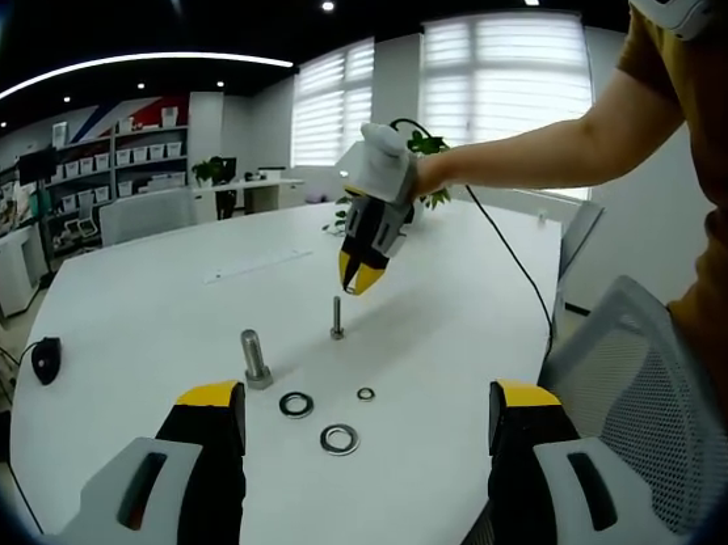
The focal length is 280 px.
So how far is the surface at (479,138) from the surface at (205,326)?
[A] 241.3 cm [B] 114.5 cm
[A] 241.3 cm
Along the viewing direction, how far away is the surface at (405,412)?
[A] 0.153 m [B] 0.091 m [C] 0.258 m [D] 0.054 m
[C] 0.258 m
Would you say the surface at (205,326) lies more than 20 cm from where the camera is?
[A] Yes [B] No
[A] Yes
